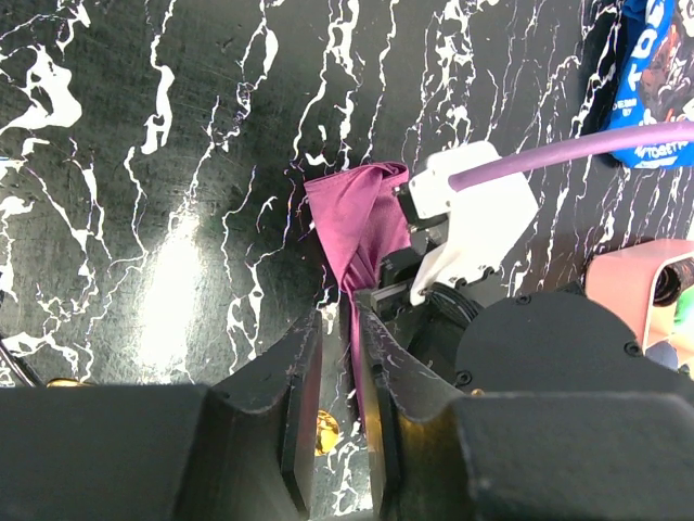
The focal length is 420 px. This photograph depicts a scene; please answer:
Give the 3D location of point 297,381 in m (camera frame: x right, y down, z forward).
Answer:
(-0.010, 0.024, 0.086)

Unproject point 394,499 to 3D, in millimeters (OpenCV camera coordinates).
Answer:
(8, 40, 71)

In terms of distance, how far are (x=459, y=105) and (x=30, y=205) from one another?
32.8 cm

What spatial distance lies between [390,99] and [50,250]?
10.10 inches

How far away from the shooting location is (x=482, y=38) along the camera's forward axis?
37.5 cm

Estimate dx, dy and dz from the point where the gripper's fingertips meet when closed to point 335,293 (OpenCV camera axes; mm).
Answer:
(-9, 4, 194)

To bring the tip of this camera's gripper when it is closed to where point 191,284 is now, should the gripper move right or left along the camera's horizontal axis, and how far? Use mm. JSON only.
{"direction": "left", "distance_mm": 103}

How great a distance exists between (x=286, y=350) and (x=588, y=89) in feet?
1.696

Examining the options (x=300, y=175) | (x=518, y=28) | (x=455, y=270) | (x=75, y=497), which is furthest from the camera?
(x=518, y=28)

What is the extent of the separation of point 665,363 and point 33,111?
671 millimetres

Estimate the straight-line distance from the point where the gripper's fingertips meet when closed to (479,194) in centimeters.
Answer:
9.1

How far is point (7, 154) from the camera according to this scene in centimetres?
21.7

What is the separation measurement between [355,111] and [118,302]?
8.34 inches

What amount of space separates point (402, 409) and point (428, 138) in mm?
333

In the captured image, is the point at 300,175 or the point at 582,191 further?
the point at 582,191

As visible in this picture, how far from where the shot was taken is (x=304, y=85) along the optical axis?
0.968 feet

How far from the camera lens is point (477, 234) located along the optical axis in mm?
204

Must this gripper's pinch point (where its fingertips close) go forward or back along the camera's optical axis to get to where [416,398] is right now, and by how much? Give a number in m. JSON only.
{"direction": "back", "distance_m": 0.074}

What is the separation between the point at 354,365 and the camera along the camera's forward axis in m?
0.366

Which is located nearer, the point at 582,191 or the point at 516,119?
the point at 516,119

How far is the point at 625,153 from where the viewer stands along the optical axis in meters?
0.505

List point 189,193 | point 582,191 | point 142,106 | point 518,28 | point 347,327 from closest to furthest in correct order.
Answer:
1. point 142,106
2. point 189,193
3. point 347,327
4. point 518,28
5. point 582,191

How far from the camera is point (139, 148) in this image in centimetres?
24.8

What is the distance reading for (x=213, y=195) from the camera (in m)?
0.277

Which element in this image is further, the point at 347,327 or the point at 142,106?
the point at 347,327

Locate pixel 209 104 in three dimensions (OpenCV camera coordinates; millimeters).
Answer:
(-87, -101, 265)

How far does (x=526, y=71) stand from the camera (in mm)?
413
